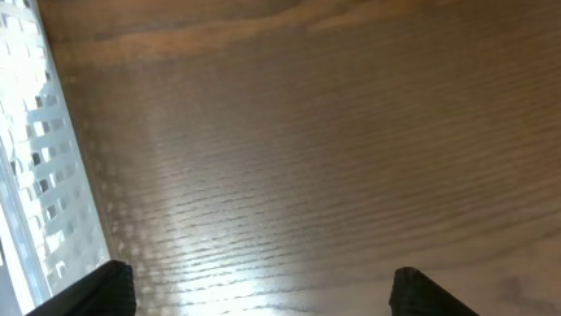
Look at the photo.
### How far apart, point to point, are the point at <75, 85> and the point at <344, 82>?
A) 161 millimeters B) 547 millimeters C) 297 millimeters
A

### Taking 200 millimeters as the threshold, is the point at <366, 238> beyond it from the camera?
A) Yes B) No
A

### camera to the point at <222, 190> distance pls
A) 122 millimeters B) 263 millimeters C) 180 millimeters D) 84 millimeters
B

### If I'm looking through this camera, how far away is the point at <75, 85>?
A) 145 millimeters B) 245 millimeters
B

